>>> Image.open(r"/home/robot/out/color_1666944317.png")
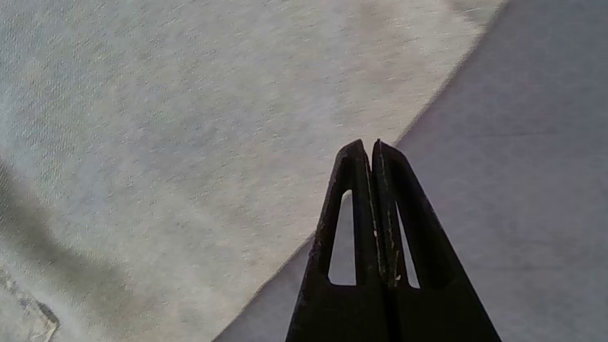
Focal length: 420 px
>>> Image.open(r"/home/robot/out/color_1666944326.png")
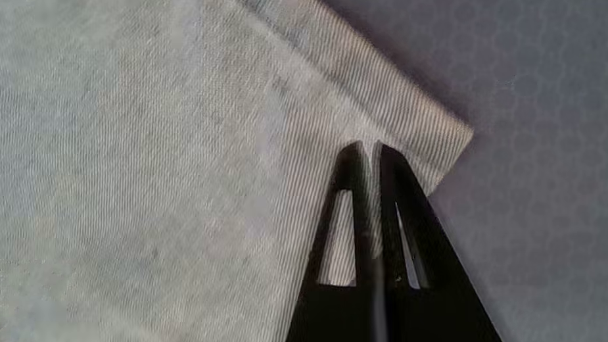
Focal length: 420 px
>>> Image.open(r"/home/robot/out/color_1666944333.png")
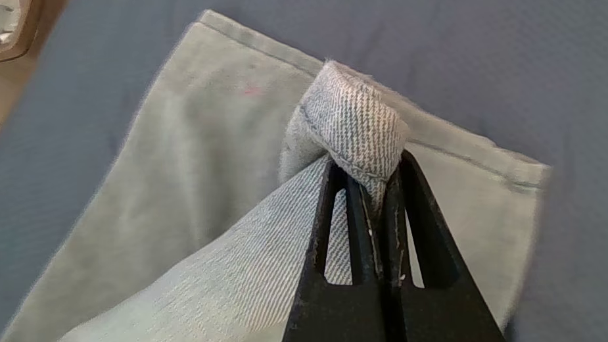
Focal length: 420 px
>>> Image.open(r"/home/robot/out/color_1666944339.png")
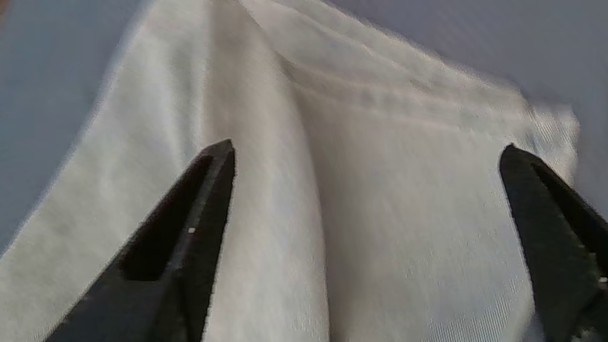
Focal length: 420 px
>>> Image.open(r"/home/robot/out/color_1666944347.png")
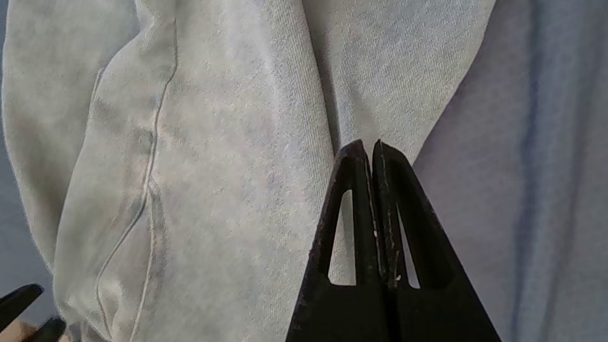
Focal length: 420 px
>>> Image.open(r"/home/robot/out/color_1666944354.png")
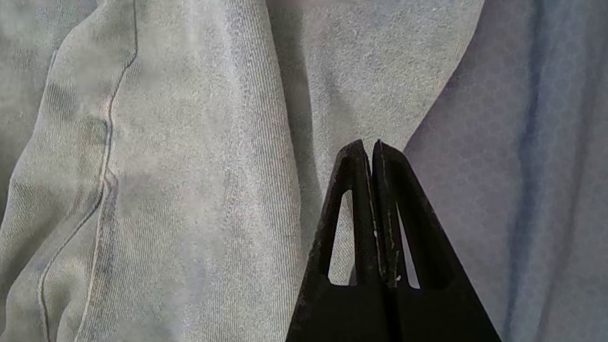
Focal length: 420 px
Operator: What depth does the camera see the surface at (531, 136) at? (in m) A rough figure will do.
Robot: It's 0.20 m away.
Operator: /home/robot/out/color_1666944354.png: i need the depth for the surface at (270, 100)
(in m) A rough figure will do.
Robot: I'd estimate 0.20 m.
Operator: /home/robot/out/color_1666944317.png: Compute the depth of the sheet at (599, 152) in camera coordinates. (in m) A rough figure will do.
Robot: The depth is 0.17 m.
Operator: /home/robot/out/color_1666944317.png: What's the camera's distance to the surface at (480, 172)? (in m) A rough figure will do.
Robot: It's roughly 0.19 m from the lens.
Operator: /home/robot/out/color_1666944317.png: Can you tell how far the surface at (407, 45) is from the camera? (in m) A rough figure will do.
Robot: 0.18 m from the camera.
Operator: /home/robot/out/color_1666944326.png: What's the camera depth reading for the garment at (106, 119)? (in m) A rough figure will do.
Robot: About 0.17 m.
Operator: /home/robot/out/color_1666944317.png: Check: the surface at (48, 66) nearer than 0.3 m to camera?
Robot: Yes
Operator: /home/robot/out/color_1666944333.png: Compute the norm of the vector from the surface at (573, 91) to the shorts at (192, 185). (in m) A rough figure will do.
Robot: Roughly 0.30 m.
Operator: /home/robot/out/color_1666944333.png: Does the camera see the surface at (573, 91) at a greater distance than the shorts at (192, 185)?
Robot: No
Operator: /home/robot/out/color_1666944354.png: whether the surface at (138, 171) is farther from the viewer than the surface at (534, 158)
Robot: Yes
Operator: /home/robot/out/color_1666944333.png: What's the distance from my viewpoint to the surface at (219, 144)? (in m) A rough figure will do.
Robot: Its depth is about 0.36 m.
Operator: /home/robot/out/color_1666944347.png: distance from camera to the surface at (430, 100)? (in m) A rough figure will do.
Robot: Roughly 0.23 m from the viewpoint.
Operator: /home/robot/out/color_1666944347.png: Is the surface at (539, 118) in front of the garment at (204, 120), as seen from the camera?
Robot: Yes
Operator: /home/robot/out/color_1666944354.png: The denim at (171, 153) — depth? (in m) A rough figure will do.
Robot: 0.24 m from the camera.
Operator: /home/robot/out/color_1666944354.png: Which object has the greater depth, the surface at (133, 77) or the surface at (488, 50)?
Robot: Farther: the surface at (133, 77)
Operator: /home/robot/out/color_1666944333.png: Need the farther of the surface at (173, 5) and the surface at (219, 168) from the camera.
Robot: It's the surface at (173, 5).
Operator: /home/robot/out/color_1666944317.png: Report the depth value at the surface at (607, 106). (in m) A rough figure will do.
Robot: The camera is 0.17 m from the surface at (607, 106).
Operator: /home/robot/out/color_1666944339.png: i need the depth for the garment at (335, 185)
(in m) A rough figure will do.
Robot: 0.28 m or so.
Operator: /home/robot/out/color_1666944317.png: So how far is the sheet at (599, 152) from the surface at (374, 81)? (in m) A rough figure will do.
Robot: Roughly 0.10 m.
